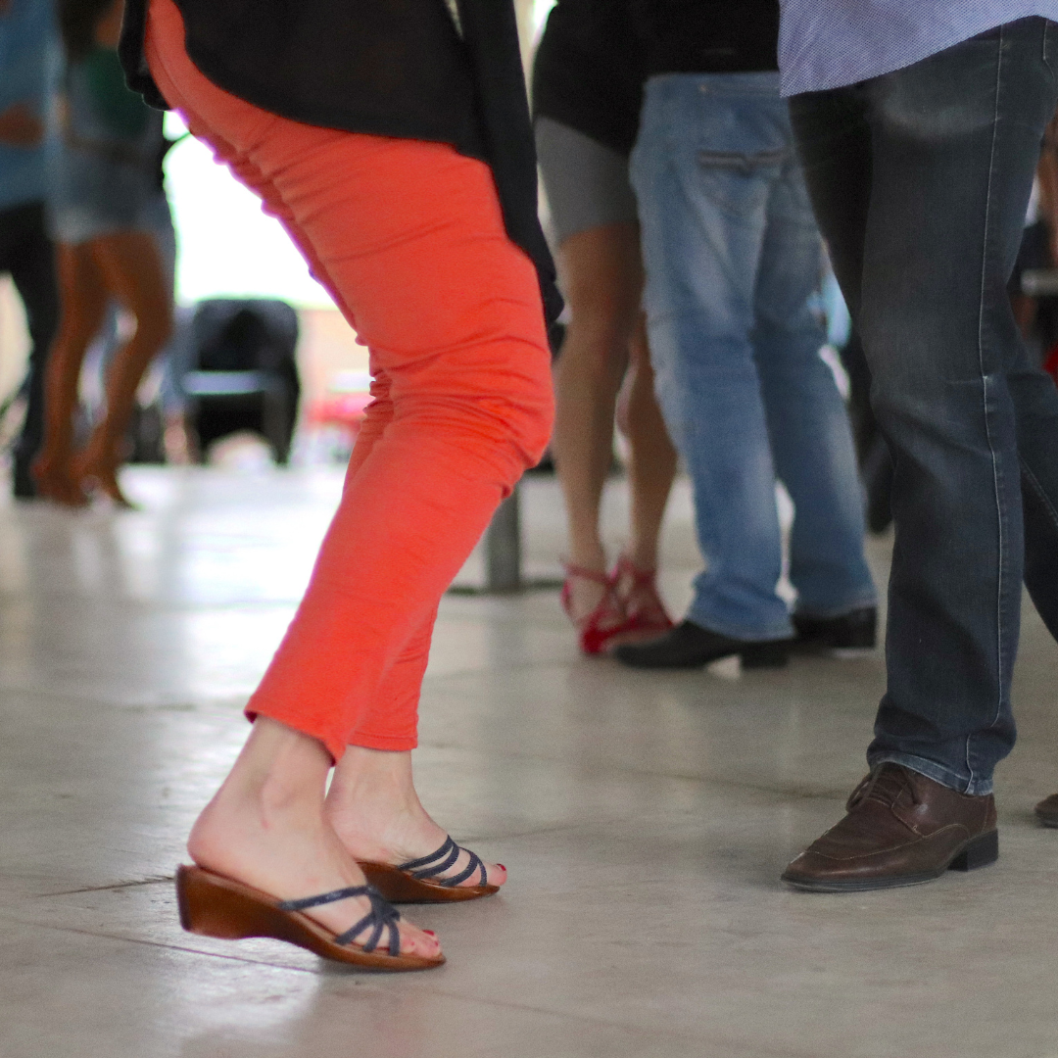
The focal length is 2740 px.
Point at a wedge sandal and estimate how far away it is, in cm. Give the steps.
Location: (291, 923)
Edge pixels: (176, 895), (444, 956)
Apparent span = sqrt((444 - 176)**2 + (956 - 895)**2) = 275 px
Physical span ~ 23.0 cm
Distance = focal length * physical span / apparent span = 2740 * 23.0 / 275 = 229.2 cm
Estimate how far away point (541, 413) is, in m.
2.396
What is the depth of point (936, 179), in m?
2.614
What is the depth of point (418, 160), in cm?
233.4
